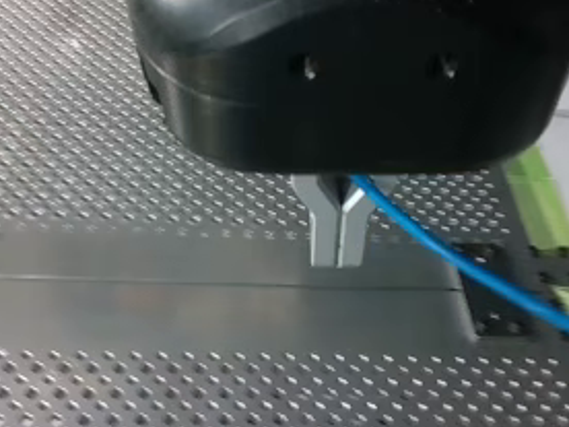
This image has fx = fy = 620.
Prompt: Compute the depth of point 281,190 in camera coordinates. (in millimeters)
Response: 617 mm from the camera.

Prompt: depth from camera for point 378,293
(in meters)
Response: I'd estimate 0.547 m.

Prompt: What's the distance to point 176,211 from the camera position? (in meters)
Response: About 0.585 m from the camera.

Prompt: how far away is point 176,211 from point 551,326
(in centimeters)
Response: Estimated: 35.0 cm.

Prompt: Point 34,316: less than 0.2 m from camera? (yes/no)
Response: No.

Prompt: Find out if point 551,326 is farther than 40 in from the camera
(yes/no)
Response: No.

